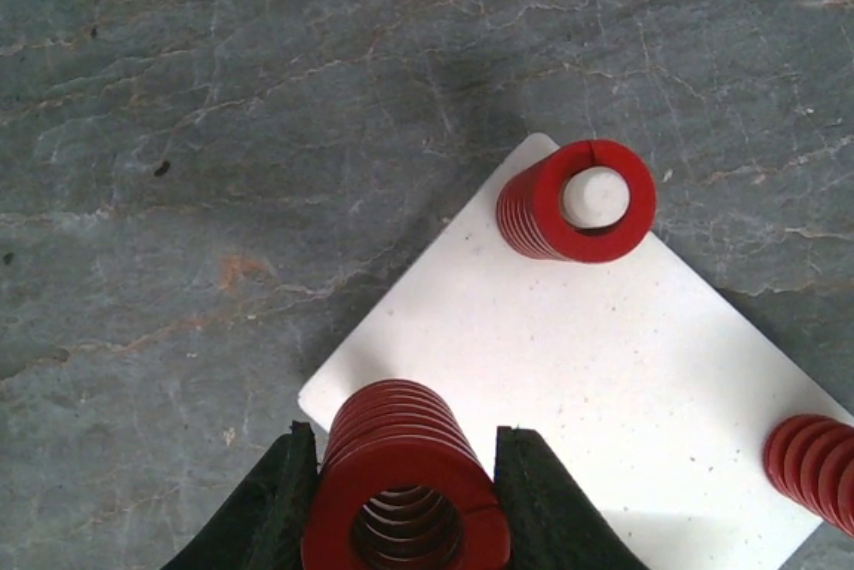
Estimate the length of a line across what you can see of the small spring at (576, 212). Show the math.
Physical size: about 2.7 cm
Opposite edges: (576, 143), (576, 260)
Size in the image = 260 - 143 = 117 px
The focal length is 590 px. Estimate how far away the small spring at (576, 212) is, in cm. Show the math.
Depth = focal length * physical size / size in the image = 590 * 2.7 / 117 = 13.6 cm
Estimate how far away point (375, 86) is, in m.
0.201
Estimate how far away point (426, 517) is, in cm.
9.8
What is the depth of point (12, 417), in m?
0.206
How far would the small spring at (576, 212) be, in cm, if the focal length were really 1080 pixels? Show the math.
Depth = focal length * physical size / size in the image = 1080 * 2.7 / 117 = 24.9 cm
